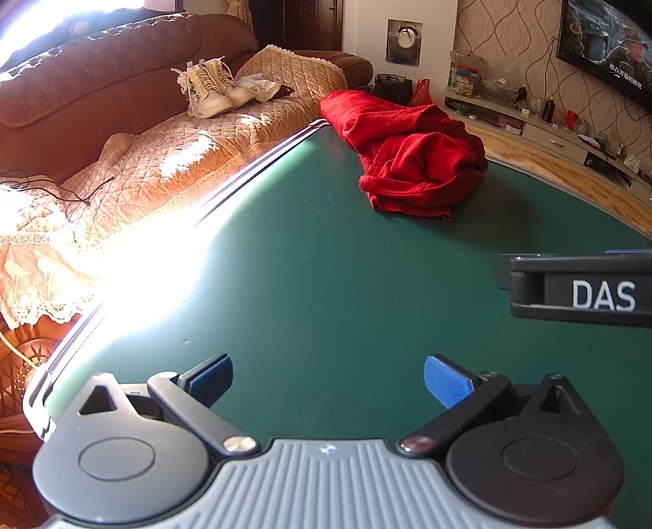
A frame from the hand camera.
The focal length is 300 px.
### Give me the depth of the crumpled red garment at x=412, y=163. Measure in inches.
About 11.1 in

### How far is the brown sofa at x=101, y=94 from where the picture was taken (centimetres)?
About 70.7 cm

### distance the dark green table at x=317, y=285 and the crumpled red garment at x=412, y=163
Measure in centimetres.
About 16.2 cm

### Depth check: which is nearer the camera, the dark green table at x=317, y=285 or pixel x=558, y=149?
The dark green table at x=317, y=285

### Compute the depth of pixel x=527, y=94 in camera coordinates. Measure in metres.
About 1.446 m

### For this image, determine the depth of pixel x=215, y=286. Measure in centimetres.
About 22.4 cm

